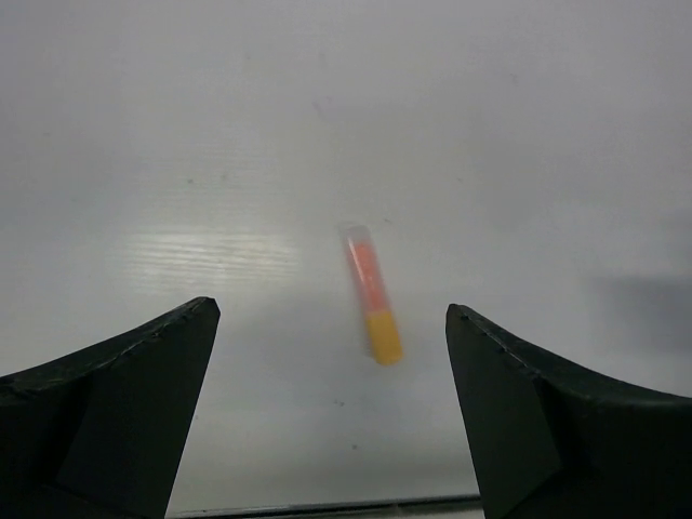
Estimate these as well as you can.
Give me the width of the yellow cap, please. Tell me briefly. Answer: 2.4 centimetres or so.
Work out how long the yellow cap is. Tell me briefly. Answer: It comes to about 4.4 centimetres.
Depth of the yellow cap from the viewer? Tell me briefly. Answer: It's 35.0 centimetres away.
